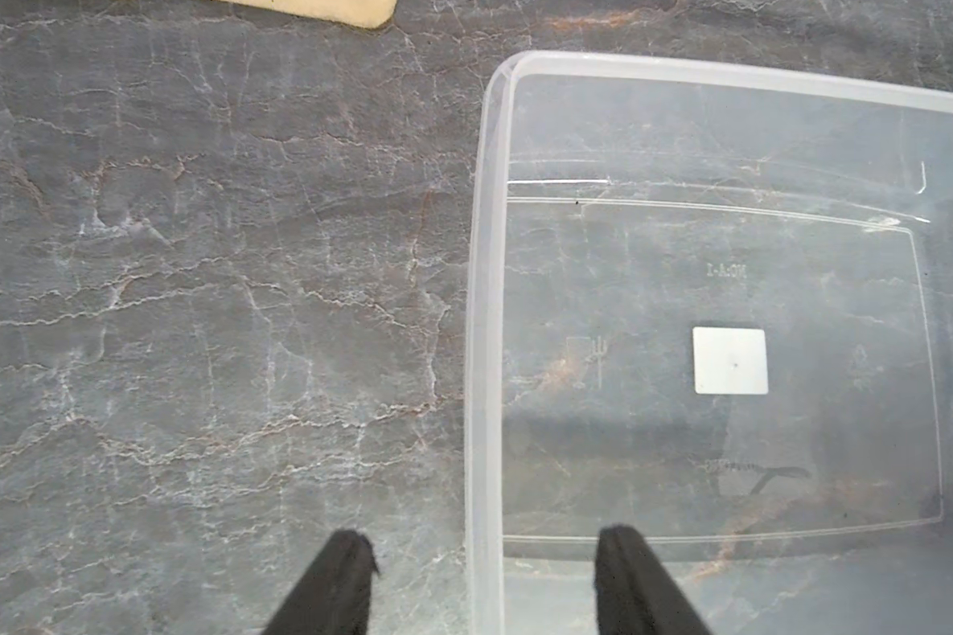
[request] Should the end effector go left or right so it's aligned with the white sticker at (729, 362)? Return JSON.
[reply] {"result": "right"}
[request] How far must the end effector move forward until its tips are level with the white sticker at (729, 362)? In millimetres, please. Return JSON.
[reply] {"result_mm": 157}
